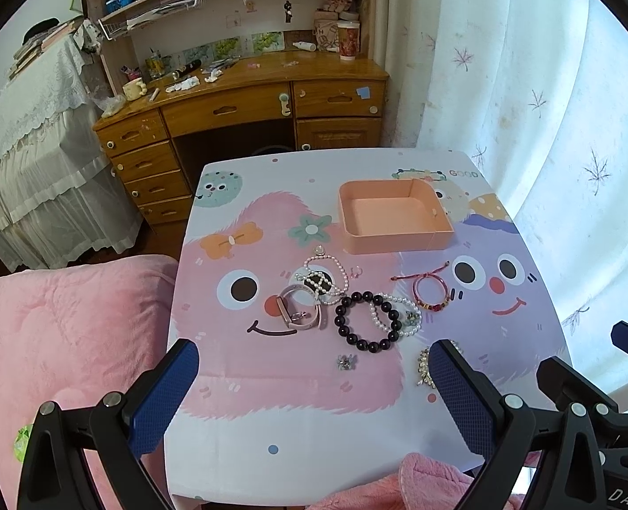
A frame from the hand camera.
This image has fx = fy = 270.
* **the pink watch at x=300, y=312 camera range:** 37cm
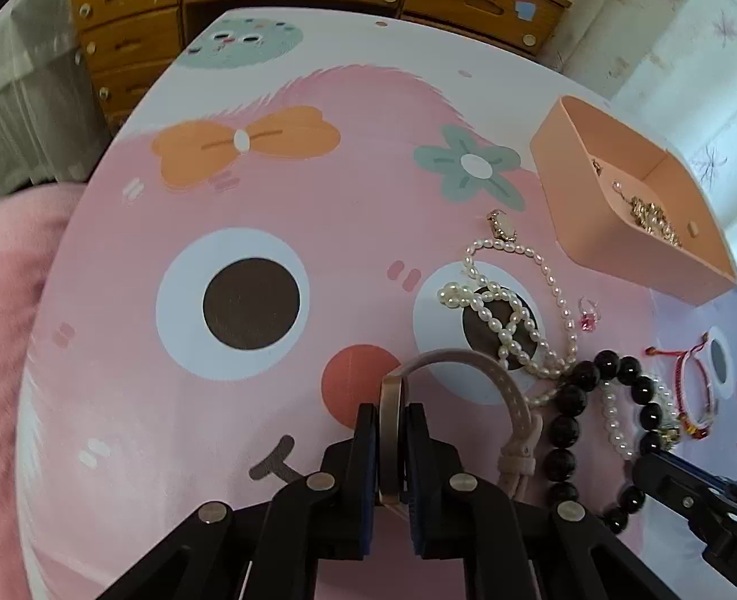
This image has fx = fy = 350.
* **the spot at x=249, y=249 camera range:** 15cm
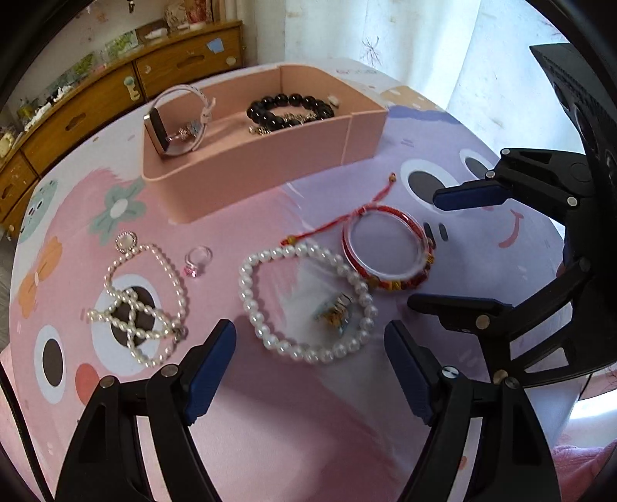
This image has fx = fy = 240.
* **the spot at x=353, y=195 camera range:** 17cm
